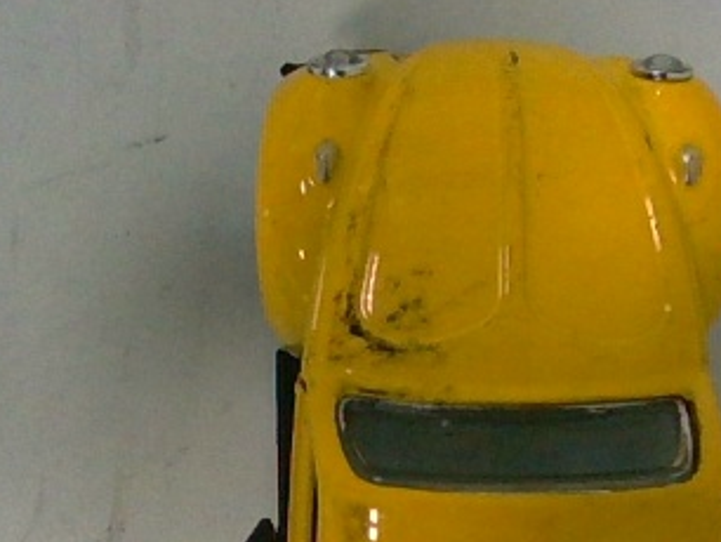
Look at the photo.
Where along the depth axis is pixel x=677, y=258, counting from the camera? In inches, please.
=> 3.2
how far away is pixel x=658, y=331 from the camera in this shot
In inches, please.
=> 3.2
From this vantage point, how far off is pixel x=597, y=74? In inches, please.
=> 3.5
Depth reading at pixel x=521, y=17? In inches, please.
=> 4.5
